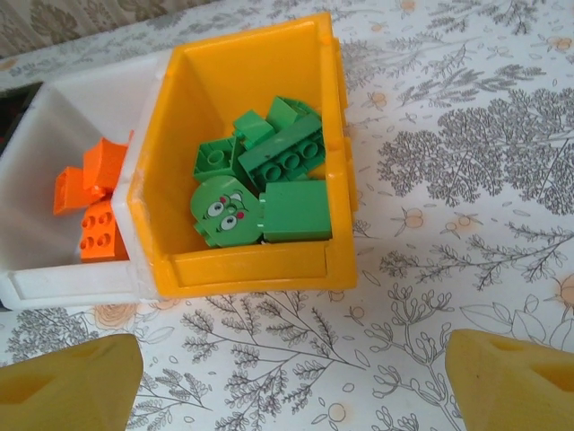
The real width of the yellow-orange bin is roughly 4.8 inches.
Taking depth into account, the yellow-orange bin at (220, 78) and the white container at (78, 108) are 5.2 inches apart.
The yellow-orange bin appears at a camera distance of 10.6 inches.
